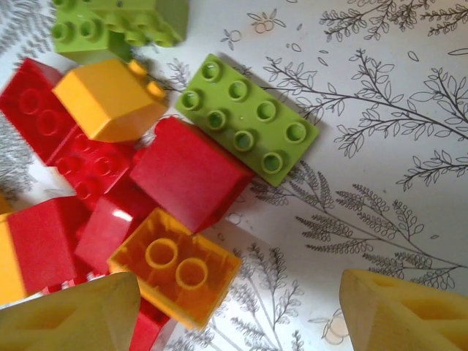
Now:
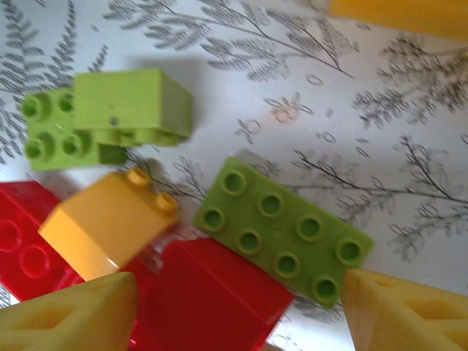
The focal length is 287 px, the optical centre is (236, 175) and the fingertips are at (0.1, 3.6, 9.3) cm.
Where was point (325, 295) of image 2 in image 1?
[270, 168]
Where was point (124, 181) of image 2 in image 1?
[125, 66]
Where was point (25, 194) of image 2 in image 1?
[48, 73]
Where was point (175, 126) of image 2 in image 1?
[171, 21]
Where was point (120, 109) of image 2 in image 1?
out of view
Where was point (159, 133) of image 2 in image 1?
[156, 23]
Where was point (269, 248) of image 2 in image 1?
[231, 126]
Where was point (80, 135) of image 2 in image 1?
[95, 22]
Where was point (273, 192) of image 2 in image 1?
[239, 81]
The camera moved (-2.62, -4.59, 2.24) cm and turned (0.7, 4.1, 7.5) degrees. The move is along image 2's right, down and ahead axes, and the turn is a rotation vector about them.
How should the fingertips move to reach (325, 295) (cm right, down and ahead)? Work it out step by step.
In image 1: (270, 168)
Lens distortion: small
With the camera's turn undone = (270, 168) rotated by (-0.7, -4.1, -7.5) degrees = (248, 169)
Disparity in y = 169 - 295 = -126 px
Pixels from centre = 169 - 175 = -6 px
Depth = (focal length * move down - pixels from centre * move ahead) / disparity = (287 * (-4.59) - (-6) * 2.24) / (-126) = (-1317.33 - (-13.44)) / (-126) = -1303.89 / (-126) = 10.3 cm
Right of the camera = (x - centre x) * depth / focal length = (325 - 236) * 10.3 / 287 = 3.2 cm
Down from the camera = (y - centre y) * depth / focal length = (295 - 175) * 10.3 / 287 = 4.3 cm
Offset = (right, down, depth) - fingertips = (3.2, 4.3, 10.3) - (0.1, 3.6, 9.3) = (3.1, 0.7, 1.0) cm
Between the fingers? maybe
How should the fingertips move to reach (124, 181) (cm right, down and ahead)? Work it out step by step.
In image 1: (125, 66)
Lens distortion: small
With the camera's turn undone = (125, 66) rotated by (-0.7, -4.1, -7.5) degrees = (88, 84)
Disparity in y = 84 - 181 = -97 px
Pixels from centre = 84 - 175 = -91 px
Depth = (focal length * move down - pixels from centre * move ahead) / disparity = (287 * (-4.59) - (-91) * 2.24) / (-97) = (-1317.33 - (-203.84)) / (-97) = -1113.49 / (-97) = 11.5 cm
Right of the camera = (x - centre x) * depth / focal length = (124 - 236) * 11.5 / 287 = -4.5 cm
Down from the camera = (y - centre y) * depth / focal length = (181 - 175) * 11.5 / 287 = 0.2 cm
Offset = (right, down, depth) - fingertips = (-4.5, 0.2, 11.5) - (0.1, 3.6, 9.3) = (-4.6, -3.4, 2.2) cm
Between the fingers? no
